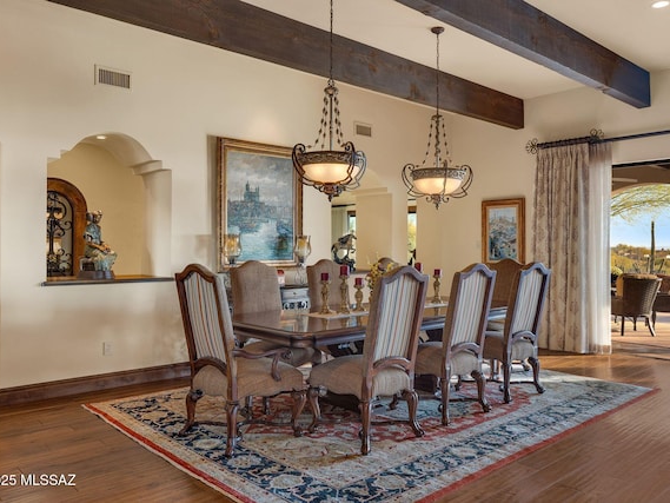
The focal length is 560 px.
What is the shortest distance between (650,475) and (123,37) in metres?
5.13

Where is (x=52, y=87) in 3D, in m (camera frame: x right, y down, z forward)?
(-2.32, -1.34, 4.65)

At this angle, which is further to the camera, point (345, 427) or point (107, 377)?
point (107, 377)

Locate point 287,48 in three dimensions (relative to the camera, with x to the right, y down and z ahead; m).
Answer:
(-0.39, -1.67, 4.61)

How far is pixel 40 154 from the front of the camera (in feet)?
15.1

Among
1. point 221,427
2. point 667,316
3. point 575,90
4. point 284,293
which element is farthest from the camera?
point 667,316

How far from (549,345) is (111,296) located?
16.3 feet

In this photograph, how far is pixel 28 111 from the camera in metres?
4.54

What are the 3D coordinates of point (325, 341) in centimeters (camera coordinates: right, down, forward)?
(-5, 53, 332)

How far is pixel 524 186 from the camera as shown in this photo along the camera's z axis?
7.18 metres

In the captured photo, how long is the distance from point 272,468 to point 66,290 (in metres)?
2.69

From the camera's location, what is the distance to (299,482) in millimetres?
2803

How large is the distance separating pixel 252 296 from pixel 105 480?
6.08 feet

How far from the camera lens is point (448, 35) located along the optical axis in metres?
5.03

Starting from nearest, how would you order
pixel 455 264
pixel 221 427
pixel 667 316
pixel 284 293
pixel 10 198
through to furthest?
pixel 221 427, pixel 10 198, pixel 284 293, pixel 455 264, pixel 667 316

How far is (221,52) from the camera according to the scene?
221 inches

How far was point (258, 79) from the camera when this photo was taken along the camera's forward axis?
5969mm

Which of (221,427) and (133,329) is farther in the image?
(133,329)

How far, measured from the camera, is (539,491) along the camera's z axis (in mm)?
2699

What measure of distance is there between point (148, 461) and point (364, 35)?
387 cm

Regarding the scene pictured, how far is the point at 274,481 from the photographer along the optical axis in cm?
282

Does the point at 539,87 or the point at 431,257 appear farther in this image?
the point at 431,257

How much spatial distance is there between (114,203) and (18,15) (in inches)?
123
